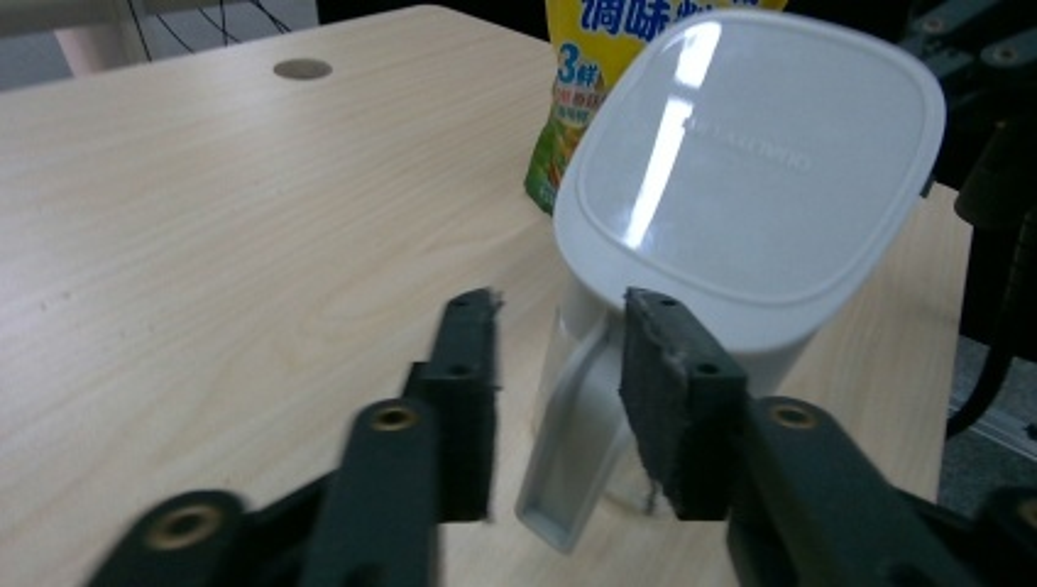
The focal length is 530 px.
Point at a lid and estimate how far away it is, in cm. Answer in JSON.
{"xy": [747, 177], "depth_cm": 13.4}
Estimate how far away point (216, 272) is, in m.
0.269
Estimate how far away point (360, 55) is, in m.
0.504
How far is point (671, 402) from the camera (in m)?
0.078
